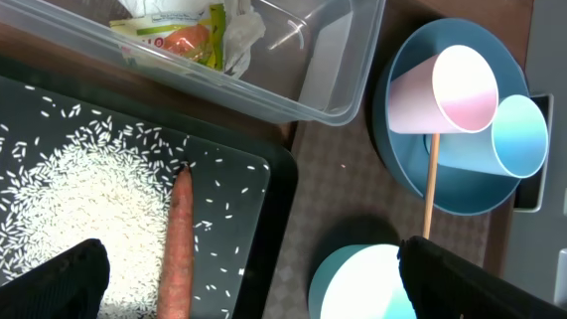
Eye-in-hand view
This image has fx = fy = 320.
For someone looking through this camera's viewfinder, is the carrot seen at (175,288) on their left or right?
left
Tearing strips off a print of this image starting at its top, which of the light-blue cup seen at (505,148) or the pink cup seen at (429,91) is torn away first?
the pink cup
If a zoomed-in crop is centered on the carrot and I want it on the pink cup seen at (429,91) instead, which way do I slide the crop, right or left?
right
